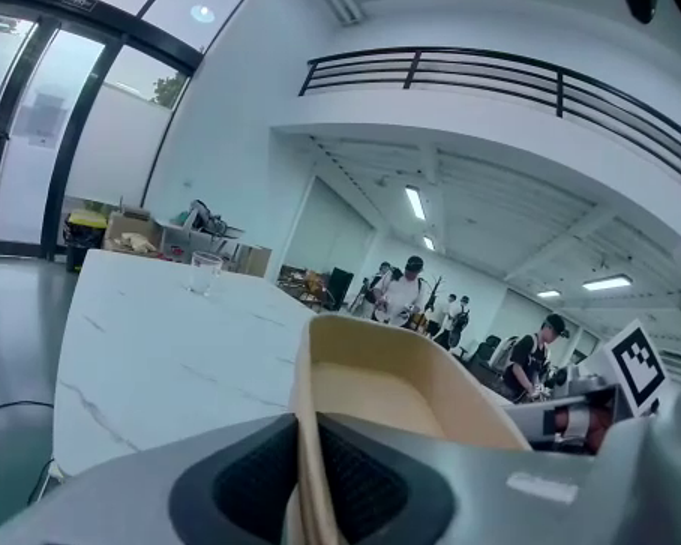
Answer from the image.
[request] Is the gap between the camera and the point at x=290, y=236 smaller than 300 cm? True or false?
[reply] False
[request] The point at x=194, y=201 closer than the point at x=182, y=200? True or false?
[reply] True
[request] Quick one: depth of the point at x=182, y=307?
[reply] Maybe 40 cm.
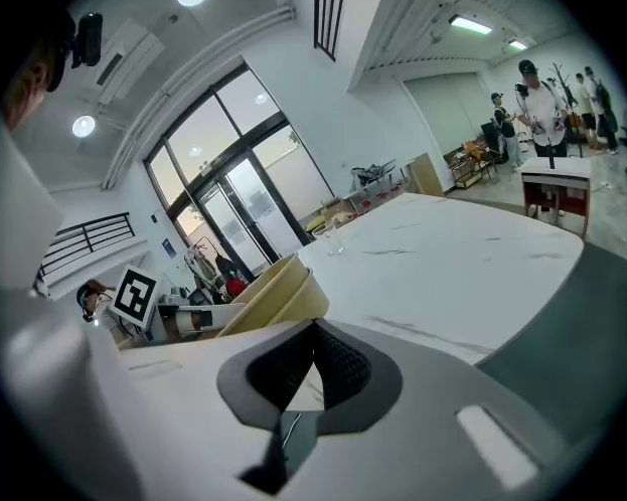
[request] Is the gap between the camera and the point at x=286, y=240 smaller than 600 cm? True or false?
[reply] True
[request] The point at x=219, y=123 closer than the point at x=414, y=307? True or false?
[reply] False
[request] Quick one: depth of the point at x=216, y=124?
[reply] Maybe 235 cm.
